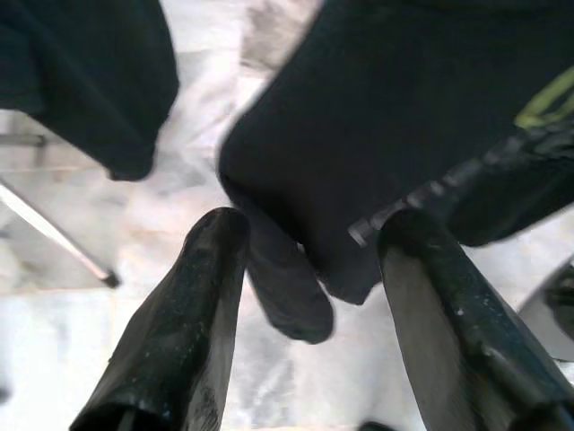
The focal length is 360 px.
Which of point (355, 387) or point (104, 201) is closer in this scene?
point (355, 387)

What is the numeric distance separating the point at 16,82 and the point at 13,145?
0.693 metres

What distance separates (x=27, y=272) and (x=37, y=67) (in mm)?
595

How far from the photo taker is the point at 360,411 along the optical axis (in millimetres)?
656

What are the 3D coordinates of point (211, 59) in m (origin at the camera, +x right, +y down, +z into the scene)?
(-0.207, -0.423, 0.964)

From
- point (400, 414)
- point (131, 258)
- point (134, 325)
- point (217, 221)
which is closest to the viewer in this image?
point (134, 325)

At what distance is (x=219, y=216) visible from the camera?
8.9 cm

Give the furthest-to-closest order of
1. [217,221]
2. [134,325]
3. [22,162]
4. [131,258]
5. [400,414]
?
[22,162]
[131,258]
[400,414]
[217,221]
[134,325]

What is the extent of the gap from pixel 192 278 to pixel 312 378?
27.00 inches

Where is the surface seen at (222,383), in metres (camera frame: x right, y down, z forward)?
(-0.013, 0.034, 0.073)

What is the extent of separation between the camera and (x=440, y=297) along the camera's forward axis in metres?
0.064

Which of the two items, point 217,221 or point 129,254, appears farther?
point 129,254

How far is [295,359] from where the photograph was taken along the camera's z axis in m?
0.694

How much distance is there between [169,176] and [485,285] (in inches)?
34.03

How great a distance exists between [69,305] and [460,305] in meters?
0.892

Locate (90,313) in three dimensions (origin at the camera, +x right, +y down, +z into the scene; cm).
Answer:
(-42.3, 20.5, 76.6)

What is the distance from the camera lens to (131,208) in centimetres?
84.2

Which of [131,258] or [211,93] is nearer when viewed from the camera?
[131,258]

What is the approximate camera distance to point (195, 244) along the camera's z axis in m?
0.074

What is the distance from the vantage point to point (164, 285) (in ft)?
0.214

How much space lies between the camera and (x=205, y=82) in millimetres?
941

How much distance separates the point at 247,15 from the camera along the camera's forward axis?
1008 millimetres

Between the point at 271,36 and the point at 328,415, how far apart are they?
3.003 feet
